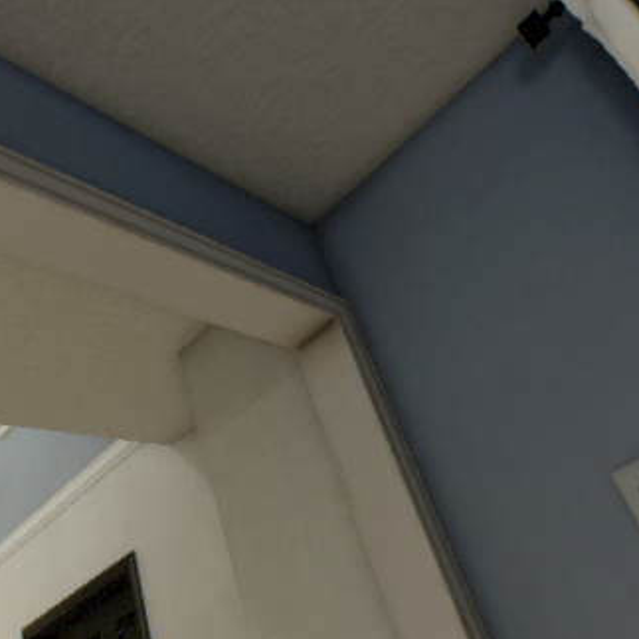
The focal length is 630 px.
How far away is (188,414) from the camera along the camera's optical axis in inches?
106

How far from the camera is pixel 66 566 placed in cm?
321

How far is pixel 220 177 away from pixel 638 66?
39.0 inches

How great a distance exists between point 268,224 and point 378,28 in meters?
0.55

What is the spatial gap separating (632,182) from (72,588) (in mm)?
3100

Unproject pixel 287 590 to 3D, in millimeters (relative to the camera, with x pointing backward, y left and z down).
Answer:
(-1710, 92, 772)

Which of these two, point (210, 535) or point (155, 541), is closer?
point (210, 535)

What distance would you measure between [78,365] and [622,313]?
1702mm

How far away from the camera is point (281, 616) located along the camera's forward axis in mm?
1699

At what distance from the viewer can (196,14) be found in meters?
1.39

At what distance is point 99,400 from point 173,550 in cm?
79

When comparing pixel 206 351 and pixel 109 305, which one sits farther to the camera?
pixel 206 351

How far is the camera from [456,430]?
1.51 meters

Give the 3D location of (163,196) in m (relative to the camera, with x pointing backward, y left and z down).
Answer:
(-1.46, 0.35, -0.27)

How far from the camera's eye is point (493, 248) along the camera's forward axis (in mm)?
1585

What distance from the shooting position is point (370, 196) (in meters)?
1.89

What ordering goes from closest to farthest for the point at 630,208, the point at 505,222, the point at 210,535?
the point at 630,208 < the point at 505,222 < the point at 210,535

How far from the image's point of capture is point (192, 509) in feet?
8.77

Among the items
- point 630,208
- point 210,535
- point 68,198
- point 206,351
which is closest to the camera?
point 68,198

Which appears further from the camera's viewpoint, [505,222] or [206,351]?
[206,351]

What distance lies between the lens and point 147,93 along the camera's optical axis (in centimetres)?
149

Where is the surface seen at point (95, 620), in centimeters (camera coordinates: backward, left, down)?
(-318, 119, 161)

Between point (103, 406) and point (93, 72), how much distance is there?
1391 mm
